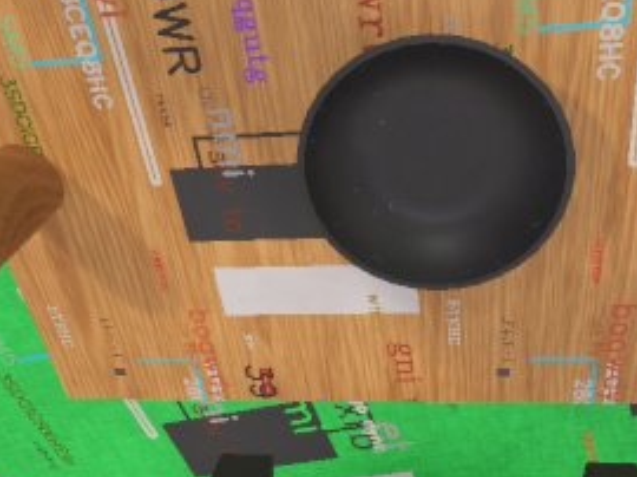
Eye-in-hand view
**Give me the depth of the surface at (362,454). [cm]**
40.4 cm

**Give me the depth of the surface at (557,272). [cm]**
32.1 cm

**Give me the depth of the surface at (196,93). [cm]**
31.1 cm

**Give me the depth of the surface at (34,305). [cm]**
38.7 cm

**Give me the depth of the bowl at (435,161). [cm]**
30.1 cm

**Give me the depth of the surface at (588,15). [cm]**
26.7 cm

**Work out how far the surface at (265,369) is from the camera's viewpoint. [cm]**
38.1 cm

